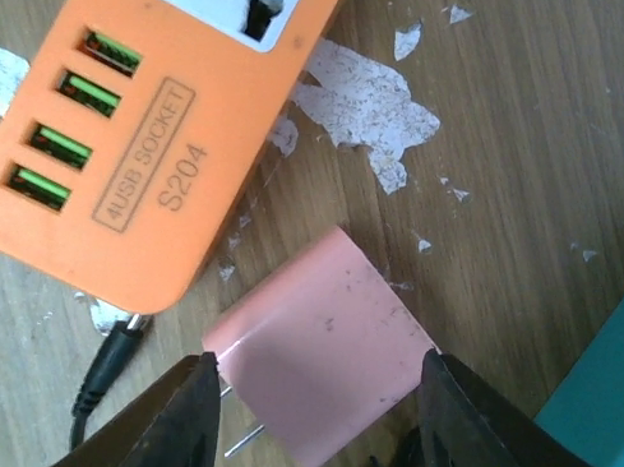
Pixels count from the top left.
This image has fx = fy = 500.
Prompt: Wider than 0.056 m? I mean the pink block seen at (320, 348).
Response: No

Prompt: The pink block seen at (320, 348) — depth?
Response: 113 mm, roughly.

